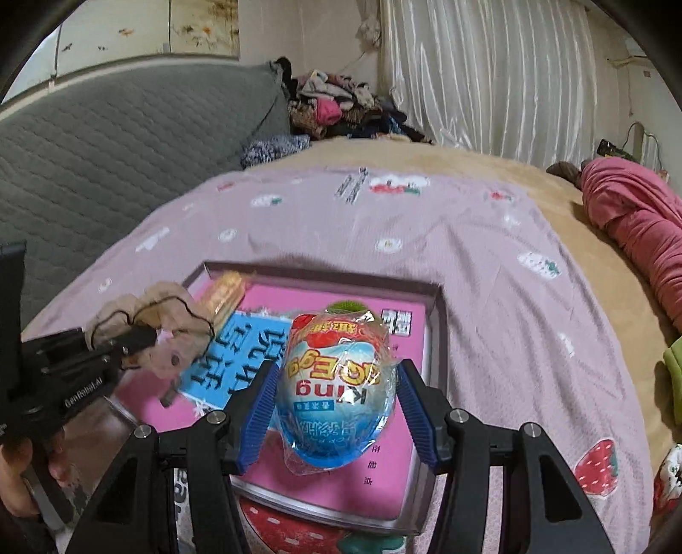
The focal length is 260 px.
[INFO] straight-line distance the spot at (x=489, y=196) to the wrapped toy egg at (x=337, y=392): 61.2 centimeters
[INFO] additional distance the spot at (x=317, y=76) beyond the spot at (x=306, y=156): 37.3 centimeters
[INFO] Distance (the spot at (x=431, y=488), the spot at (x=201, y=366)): 22.8 centimeters
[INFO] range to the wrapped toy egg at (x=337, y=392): 8.8 centimeters
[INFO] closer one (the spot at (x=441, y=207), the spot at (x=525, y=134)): the spot at (x=441, y=207)
